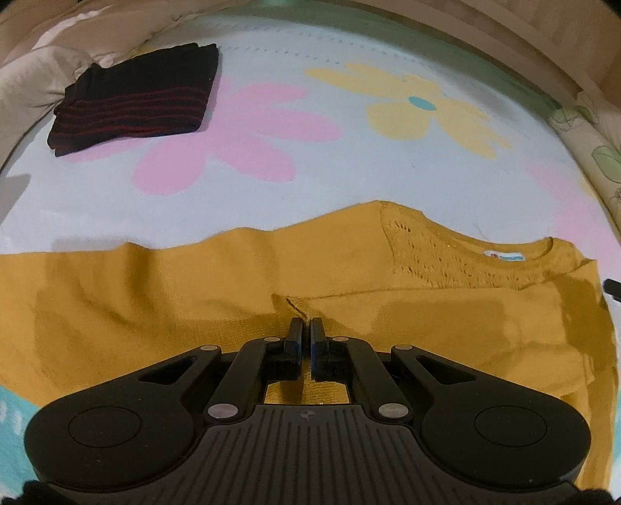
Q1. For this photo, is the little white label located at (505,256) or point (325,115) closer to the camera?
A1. the little white label located at (505,256)

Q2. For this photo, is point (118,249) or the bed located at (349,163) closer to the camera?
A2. point (118,249)

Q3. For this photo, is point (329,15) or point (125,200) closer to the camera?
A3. point (125,200)

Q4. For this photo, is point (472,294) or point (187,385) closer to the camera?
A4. point (187,385)

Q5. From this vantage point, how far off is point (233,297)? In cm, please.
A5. 17.2 cm

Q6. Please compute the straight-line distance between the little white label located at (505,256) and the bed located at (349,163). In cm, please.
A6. 18.2 cm

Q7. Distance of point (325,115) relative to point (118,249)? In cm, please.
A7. 25.5 cm

